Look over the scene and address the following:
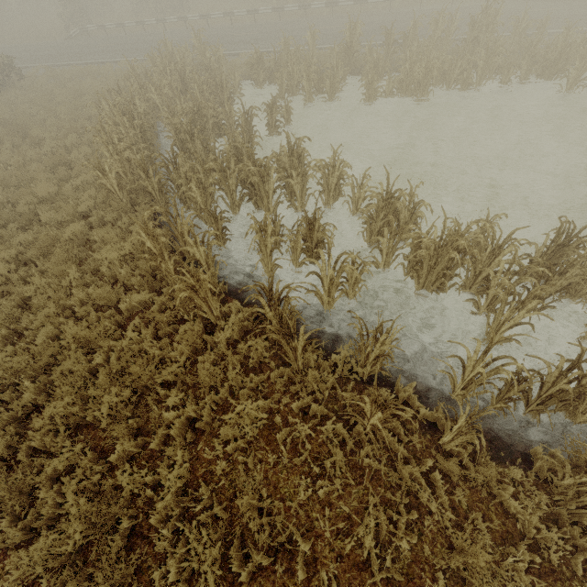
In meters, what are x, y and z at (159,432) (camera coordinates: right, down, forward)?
(-2.16, 2.23, 4.71)

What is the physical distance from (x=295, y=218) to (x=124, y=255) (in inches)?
186

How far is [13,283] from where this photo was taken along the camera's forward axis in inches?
300

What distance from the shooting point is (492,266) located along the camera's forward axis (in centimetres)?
543

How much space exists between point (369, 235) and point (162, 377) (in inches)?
210

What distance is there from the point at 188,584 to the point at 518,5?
93.9 ft

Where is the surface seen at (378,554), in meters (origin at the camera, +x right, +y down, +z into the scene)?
(1.08, 3.32, 3.73)

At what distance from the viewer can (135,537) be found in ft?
13.4

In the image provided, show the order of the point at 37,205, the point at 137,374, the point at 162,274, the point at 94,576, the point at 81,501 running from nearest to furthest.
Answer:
the point at 94,576 < the point at 81,501 < the point at 137,374 < the point at 162,274 < the point at 37,205

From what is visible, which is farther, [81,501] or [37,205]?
[37,205]

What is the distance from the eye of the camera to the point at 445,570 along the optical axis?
11.8 ft

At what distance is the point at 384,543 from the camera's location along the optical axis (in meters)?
3.79

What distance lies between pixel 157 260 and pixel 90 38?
33372 millimetres

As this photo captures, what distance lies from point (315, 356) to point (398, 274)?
3.32m

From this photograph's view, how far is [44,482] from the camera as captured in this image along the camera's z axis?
14.6 ft

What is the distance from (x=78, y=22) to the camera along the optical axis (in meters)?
27.6

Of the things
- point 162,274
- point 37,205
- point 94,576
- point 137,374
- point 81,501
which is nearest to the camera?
point 94,576

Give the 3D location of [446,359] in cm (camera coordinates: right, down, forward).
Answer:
(280, 122, 538)

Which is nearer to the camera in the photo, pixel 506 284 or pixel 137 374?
pixel 506 284

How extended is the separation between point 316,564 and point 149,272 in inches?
239

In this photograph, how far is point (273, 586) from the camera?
3.65 metres

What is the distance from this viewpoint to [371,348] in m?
4.20

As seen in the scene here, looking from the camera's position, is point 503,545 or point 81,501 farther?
point 81,501
